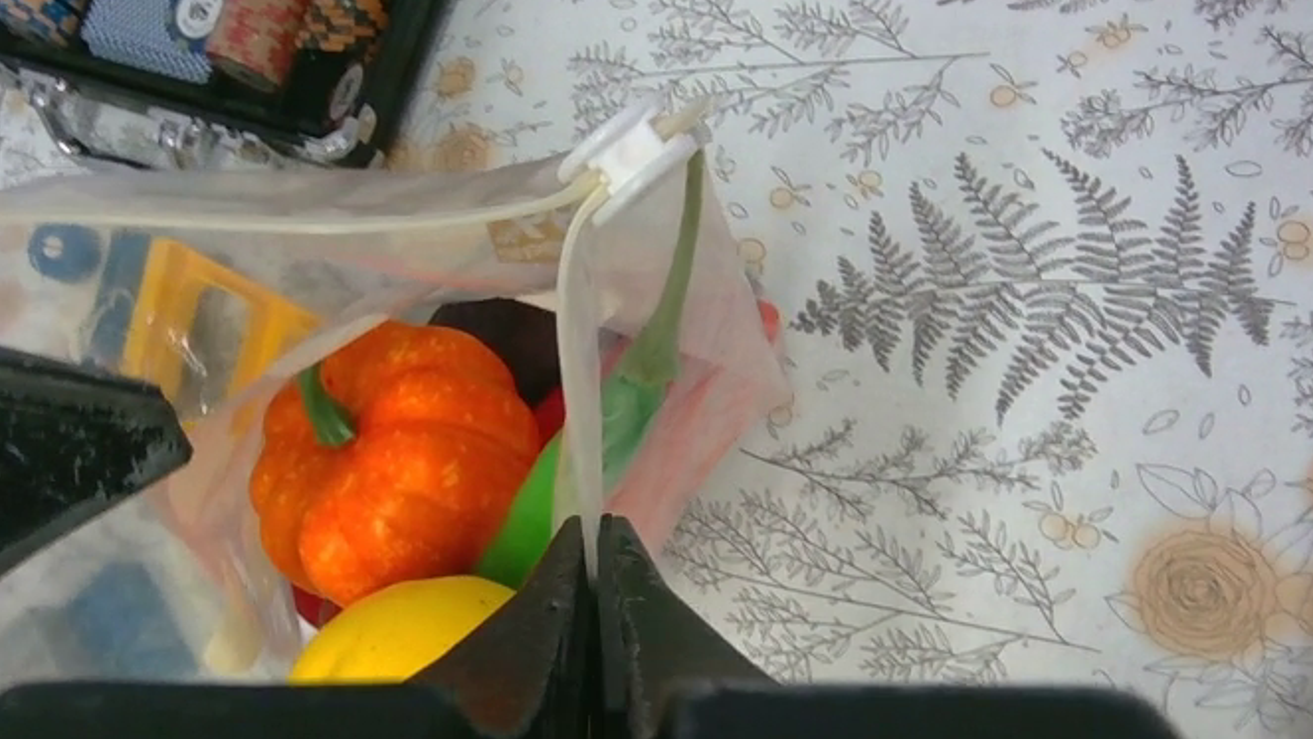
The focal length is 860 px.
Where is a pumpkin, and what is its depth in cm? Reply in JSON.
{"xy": [399, 430], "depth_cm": 21.0}
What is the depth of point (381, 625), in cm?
17.2
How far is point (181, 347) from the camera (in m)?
0.387
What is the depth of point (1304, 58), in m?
0.290
